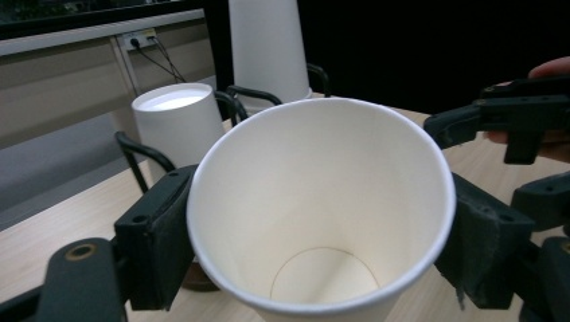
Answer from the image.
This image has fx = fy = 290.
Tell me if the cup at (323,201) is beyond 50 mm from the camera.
Yes.
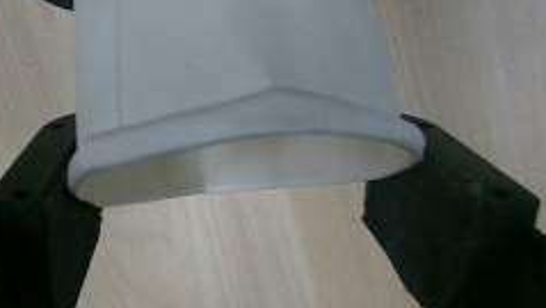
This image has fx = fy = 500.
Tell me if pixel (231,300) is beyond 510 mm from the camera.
No.
